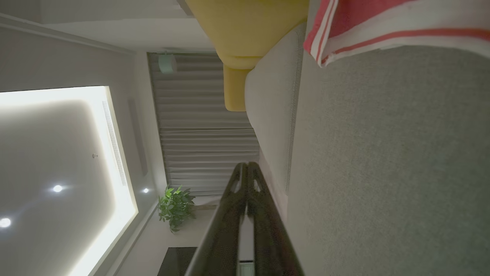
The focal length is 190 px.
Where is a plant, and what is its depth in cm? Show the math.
Position in the image: (176, 203)
Edges: (159, 219), (191, 195)
Span in pixels = √((191 − 159)² + (219 − 195)²) = 40 px
Physical span ≈ 70.1 cm
Depth = focal length × physical span / span in pixels = 190 × 70.1 / 40 = 333.0 cm
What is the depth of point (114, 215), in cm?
299.1
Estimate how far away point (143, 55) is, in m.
3.157
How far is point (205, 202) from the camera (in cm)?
396.3
